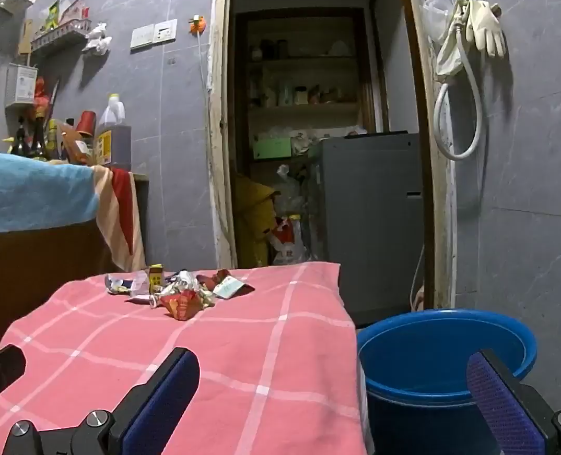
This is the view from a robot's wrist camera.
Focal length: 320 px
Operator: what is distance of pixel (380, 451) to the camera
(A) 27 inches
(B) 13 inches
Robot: B
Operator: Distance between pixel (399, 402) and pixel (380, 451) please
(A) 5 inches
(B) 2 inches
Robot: A
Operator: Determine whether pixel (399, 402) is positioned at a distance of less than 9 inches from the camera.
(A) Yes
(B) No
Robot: B
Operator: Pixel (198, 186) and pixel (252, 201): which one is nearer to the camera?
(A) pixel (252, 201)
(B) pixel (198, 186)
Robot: B
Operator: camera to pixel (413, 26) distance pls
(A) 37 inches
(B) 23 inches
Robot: A
